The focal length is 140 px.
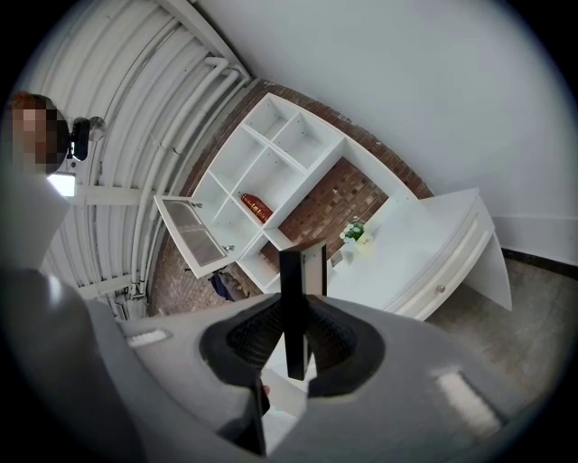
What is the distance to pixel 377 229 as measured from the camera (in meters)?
0.818

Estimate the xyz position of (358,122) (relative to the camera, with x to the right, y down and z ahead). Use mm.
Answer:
(525, -839, 851)

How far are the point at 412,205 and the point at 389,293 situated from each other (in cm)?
53.9

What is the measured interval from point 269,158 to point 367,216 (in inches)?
31.43

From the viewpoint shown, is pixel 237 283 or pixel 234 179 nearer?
pixel 237 283

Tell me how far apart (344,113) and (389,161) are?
52.3cm

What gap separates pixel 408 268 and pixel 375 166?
57.2cm

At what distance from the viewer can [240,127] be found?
0.814m

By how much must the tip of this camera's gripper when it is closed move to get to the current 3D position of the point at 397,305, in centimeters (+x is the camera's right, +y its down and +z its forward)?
(31.3, 16.5, 19.9)

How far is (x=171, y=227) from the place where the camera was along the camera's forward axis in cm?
65.3

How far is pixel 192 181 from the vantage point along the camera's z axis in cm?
139.6

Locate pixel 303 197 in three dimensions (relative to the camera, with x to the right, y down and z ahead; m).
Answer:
(0.092, -0.230, 0.970)

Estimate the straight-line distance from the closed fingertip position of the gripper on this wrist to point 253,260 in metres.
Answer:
0.933

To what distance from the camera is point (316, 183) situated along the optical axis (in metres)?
0.925

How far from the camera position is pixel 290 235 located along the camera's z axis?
3.562 ft

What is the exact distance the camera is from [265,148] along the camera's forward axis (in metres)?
0.764

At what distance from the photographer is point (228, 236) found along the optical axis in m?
0.973

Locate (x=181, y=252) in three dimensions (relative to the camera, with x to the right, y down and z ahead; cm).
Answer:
(-57.6, 12.3, 60.7)

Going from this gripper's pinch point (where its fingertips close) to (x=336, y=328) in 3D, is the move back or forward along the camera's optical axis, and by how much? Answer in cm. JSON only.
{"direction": "back", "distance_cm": 4.0}

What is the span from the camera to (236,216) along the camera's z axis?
109.1 centimetres

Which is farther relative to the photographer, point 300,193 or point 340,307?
point 300,193

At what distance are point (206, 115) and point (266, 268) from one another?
5.443 ft

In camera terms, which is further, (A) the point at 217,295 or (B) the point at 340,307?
(A) the point at 217,295

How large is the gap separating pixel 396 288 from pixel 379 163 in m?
0.602

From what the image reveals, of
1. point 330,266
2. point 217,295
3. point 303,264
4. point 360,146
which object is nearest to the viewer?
point 303,264

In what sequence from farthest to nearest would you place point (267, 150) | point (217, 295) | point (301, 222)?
point (217, 295) → point (301, 222) → point (267, 150)

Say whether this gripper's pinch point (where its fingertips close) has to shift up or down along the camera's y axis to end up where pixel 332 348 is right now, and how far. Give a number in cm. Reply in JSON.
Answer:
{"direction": "down", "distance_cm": 2.2}
